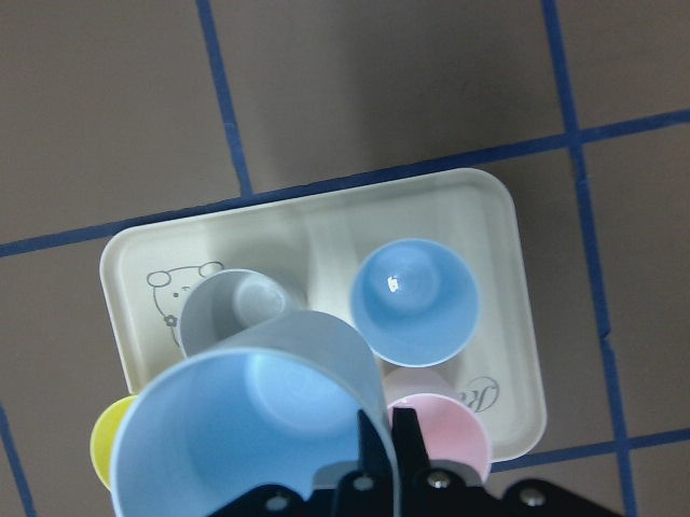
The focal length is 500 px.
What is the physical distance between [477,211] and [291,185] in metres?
0.14

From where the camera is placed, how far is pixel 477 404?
37.9 centimetres

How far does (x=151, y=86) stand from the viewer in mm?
360

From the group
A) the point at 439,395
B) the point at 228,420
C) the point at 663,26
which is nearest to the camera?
the point at 228,420

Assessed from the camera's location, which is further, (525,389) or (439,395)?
(525,389)

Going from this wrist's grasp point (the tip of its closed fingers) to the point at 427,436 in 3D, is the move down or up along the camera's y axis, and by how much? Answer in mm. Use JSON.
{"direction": "down", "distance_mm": 49}

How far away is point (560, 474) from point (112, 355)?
359 millimetres

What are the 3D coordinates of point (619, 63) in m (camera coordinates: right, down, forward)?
(0.190, -0.138, 0.348)

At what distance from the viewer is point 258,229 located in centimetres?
36.6

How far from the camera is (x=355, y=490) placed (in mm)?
110

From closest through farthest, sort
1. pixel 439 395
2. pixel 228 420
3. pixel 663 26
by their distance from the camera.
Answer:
pixel 228 420 → pixel 439 395 → pixel 663 26

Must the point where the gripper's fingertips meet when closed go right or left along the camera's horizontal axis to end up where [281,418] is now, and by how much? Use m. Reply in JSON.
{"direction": "left", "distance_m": 0.041}

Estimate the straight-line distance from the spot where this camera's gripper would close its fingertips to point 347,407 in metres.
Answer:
0.06

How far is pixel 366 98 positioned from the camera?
0.36 meters

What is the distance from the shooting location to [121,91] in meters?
0.36

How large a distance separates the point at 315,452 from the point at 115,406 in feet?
0.61

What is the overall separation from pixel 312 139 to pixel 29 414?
1.015 ft

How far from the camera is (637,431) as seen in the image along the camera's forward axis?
1.254ft

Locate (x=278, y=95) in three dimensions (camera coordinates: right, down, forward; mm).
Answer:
(-50, -119, 358)

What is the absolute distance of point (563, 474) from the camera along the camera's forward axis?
0.39 m

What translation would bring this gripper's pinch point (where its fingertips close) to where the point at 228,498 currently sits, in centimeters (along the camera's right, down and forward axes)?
(-5.5, 2.6, 1.6)

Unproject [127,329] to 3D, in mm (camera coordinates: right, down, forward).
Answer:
(-166, 52, 378)

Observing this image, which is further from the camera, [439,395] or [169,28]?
[169,28]

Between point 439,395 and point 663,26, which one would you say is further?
point 663,26

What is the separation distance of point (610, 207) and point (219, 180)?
0.935 ft

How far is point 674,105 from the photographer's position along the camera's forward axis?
0.35 m
